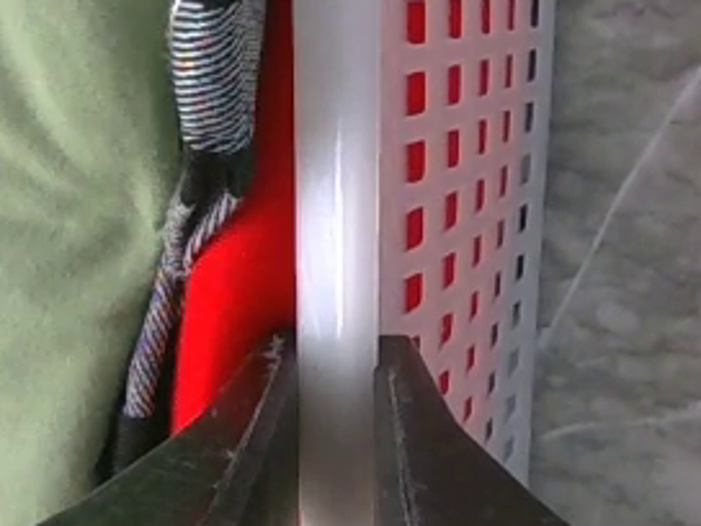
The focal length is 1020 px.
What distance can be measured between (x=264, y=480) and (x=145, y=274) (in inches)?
2.31

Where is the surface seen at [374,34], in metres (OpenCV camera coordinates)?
(0.003, -0.028, 0.123)

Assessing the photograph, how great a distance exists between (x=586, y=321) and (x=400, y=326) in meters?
0.091

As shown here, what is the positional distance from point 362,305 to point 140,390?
0.138 feet

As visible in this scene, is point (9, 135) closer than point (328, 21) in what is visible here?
No

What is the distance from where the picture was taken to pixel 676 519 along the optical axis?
222mm

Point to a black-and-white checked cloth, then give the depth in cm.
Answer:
(207,1), 10.9 cm

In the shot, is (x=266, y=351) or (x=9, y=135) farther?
(x=9, y=135)

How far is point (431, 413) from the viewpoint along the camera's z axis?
0.108m

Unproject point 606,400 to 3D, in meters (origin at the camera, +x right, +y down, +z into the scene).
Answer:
(0.058, 0.031, 0.229)

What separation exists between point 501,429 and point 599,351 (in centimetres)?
3.0

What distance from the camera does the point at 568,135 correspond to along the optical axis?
0.728 ft

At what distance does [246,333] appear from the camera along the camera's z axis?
0.454ft

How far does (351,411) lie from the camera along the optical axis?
0.136 meters

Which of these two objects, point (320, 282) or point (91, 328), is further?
point (91, 328)

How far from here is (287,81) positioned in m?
0.126

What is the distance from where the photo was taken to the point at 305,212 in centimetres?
13.0

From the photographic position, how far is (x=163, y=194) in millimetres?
143
